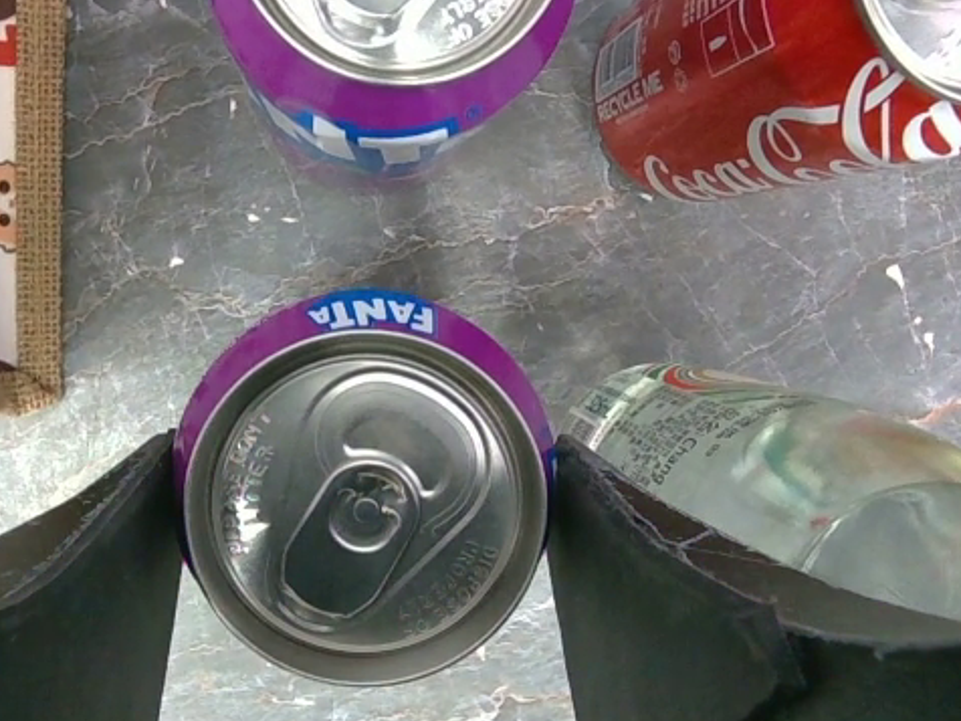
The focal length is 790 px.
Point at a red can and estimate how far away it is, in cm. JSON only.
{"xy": [836, 37], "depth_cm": 13.0}
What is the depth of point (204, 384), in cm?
12.4
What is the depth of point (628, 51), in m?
0.20
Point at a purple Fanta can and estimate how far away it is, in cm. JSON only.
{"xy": [388, 17], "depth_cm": 12.2}
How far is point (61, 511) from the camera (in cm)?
10.5
